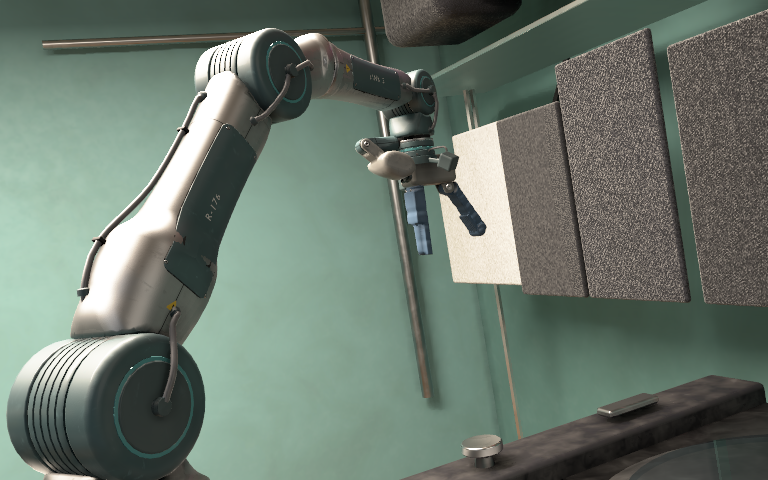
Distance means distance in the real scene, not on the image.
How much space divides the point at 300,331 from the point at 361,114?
1.059 meters

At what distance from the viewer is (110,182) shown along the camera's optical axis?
2938 mm

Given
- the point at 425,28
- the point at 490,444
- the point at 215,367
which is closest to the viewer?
the point at 490,444

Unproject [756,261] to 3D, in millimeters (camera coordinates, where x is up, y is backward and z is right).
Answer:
(-47, -1565, 812)

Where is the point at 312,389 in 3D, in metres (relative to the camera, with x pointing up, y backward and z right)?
(-0.679, -3.261, -0.325)

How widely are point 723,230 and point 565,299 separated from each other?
140.8 cm

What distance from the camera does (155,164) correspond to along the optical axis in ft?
9.888

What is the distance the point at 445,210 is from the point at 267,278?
36.19 inches

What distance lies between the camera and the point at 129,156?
2.972 m

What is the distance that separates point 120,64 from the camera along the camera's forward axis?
2971 millimetres

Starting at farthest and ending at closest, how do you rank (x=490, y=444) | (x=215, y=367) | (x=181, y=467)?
(x=215, y=367)
(x=490, y=444)
(x=181, y=467)

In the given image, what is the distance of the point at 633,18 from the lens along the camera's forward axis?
2.036 metres

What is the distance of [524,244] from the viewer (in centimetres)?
232.5

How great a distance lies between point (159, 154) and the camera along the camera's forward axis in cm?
302.2

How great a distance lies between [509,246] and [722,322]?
71.7 cm

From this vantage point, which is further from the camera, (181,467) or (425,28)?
(425,28)

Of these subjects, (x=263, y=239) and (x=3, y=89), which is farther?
(x=263, y=239)

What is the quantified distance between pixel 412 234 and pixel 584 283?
1.482 m

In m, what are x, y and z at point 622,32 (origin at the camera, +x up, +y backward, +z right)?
(0.638, -2.208, 0.733)

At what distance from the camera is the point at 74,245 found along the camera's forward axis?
9.426 ft

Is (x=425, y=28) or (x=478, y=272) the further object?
(x=478, y=272)

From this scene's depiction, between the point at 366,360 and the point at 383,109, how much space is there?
2.403 m

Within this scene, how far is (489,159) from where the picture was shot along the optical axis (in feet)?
7.964
